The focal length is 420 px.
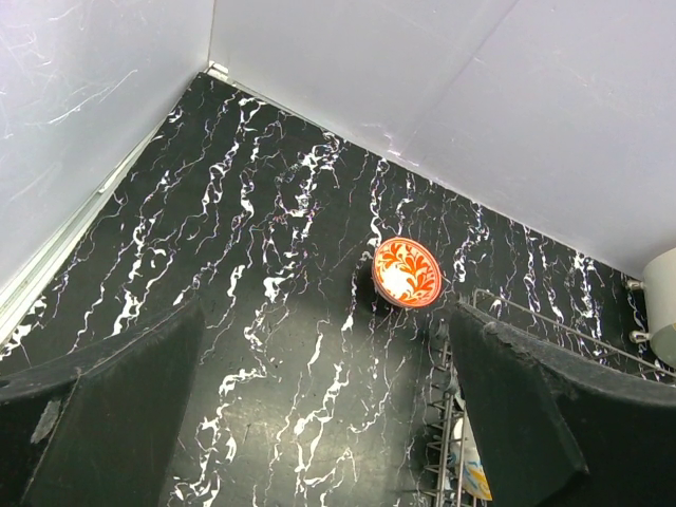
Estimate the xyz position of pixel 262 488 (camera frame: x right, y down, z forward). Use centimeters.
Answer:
(-8.0, 27.2, 48.1)

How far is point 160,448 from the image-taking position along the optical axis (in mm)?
113

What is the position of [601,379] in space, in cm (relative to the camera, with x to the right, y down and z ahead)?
(4.9, 2.3, 7.5)

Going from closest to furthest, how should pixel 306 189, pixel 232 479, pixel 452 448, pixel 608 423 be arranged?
1. pixel 608 423
2. pixel 232 479
3. pixel 452 448
4. pixel 306 189

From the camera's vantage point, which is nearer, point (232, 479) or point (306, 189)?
point (232, 479)

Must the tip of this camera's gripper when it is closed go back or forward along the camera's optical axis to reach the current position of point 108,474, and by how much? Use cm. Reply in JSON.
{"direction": "back", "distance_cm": 6.2}

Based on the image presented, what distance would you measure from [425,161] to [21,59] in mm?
640

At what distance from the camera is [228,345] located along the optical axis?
541 millimetres

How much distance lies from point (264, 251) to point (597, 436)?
576 mm

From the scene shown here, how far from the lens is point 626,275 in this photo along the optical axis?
2.977 feet

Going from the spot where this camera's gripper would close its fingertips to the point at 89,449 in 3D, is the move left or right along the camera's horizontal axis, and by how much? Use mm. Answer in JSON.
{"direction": "left", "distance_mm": 46}

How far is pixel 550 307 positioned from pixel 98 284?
0.760 meters

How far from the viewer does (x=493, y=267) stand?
30.49 inches

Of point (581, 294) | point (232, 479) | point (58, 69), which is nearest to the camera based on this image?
point (58, 69)

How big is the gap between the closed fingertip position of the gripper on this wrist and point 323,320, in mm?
462

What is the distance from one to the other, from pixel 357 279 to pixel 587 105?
458 millimetres

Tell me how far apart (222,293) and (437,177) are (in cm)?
48.9

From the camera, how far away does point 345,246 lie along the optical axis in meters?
0.678

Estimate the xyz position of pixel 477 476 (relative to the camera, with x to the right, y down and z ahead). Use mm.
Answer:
(193, 289, 537)

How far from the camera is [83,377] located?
0.079 m

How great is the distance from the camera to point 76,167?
20.72 inches

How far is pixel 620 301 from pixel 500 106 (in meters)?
0.507

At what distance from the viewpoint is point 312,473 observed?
0.506 meters

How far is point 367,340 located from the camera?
2.017 ft

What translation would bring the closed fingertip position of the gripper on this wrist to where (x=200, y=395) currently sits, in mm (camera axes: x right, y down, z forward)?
(-157, 151, 353)

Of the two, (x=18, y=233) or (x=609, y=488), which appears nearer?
(x=609, y=488)

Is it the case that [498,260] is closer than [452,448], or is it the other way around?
[452,448]
